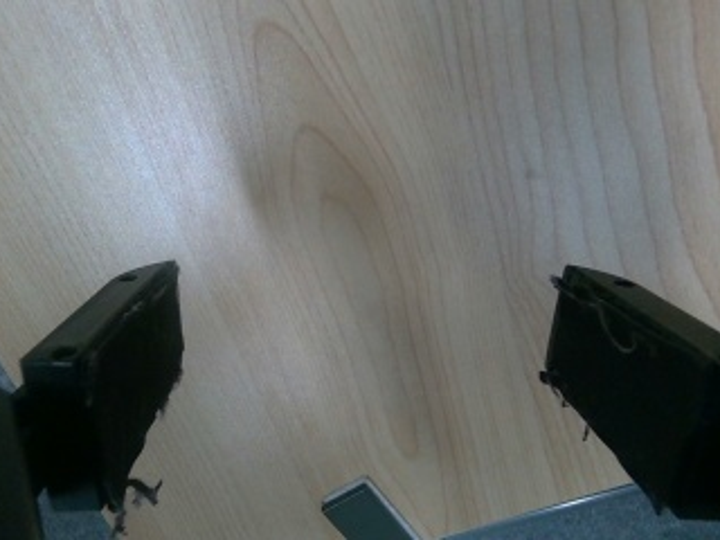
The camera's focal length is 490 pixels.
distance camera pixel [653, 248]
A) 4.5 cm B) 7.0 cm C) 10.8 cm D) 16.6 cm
D
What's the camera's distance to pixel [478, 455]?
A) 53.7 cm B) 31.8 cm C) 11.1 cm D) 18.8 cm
D
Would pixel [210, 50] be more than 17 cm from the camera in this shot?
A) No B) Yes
A
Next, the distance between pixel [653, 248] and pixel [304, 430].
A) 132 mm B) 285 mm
A
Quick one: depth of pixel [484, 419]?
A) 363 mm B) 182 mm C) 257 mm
B
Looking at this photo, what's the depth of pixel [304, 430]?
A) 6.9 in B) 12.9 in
A
